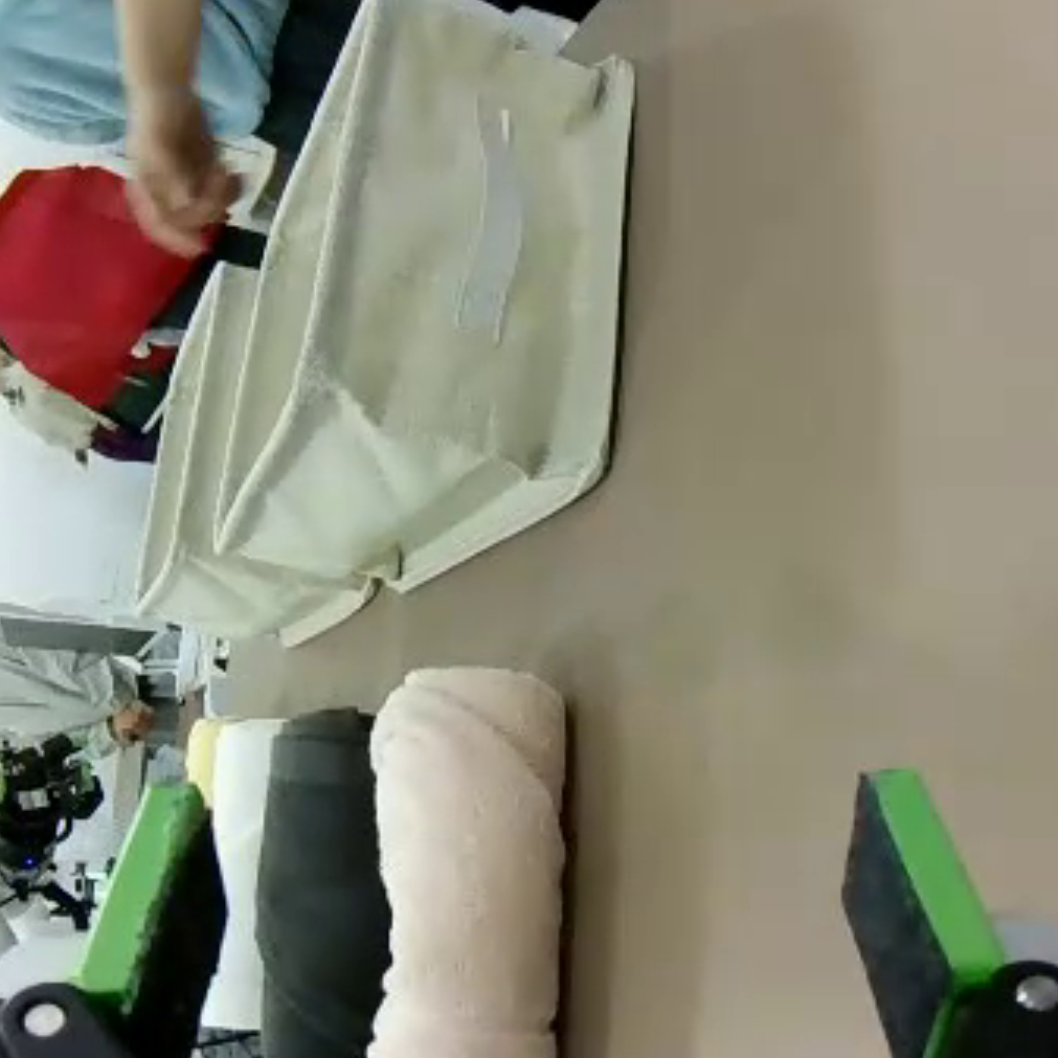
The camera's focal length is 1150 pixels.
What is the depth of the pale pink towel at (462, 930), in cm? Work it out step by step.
Physical span: about 6.4 cm
Edge pixels: (390, 927), (560, 936)
Span in pixels = sqrt((560 - 390)^2 + (936 - 927)^2) = 170 px
Depth = focal length * physical span / span in pixels = 1150 * 6.4 / 170 = 43.3 cm
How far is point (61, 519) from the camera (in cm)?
483.7
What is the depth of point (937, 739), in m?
0.276
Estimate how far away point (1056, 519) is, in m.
0.254
